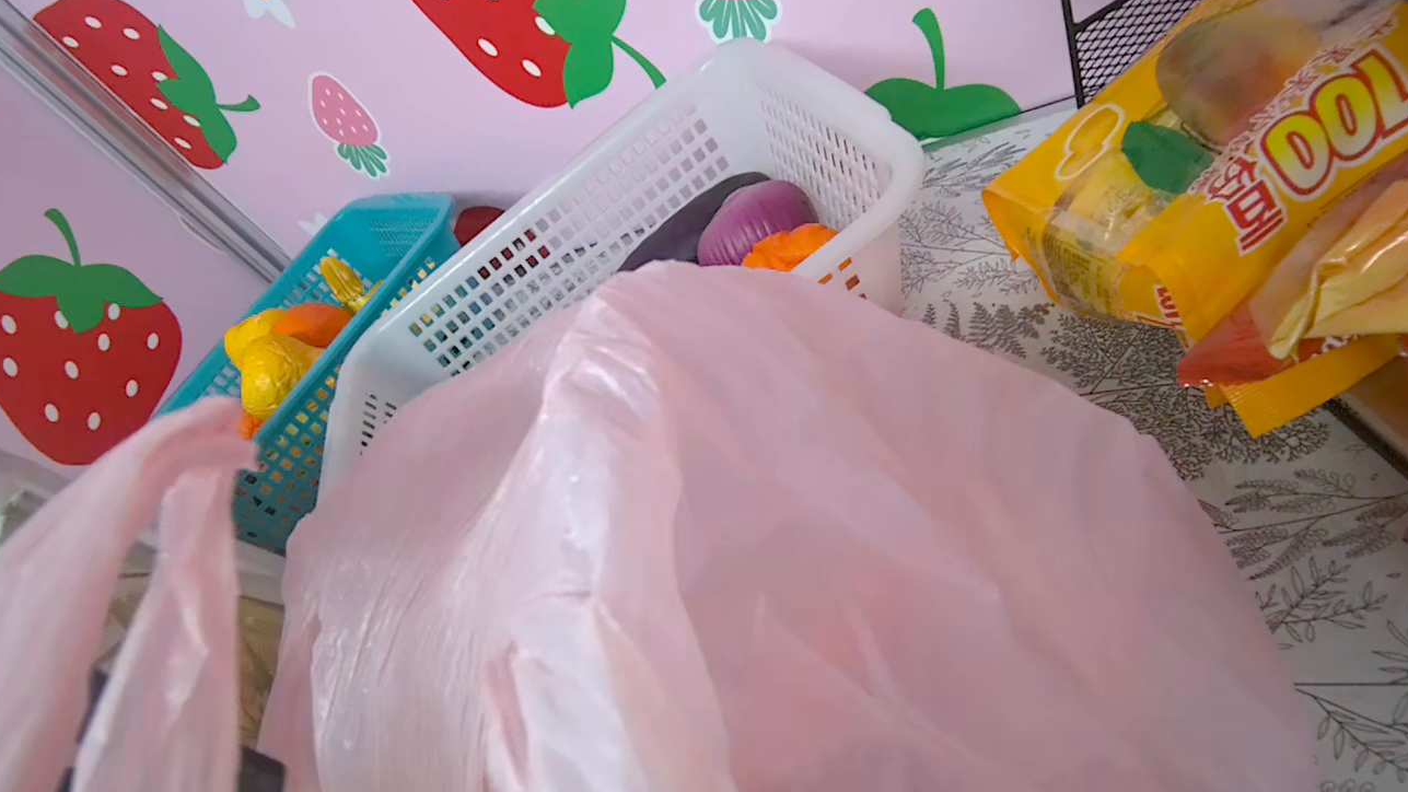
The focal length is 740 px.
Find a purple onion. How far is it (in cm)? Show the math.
Position in the image: (768, 207)
Opposite edges: (698, 249), (803, 191)
Size in pixels = √((803 - 698)² + (249 - 191)²) = 120 px
Actual size ≈ 6.9 cm
Depth = focal length · actual size / size in pixels = 740 · 6.9 / 120 = 42.5 cm
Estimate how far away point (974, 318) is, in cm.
38.5
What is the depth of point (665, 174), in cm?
51.9
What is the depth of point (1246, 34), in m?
0.271
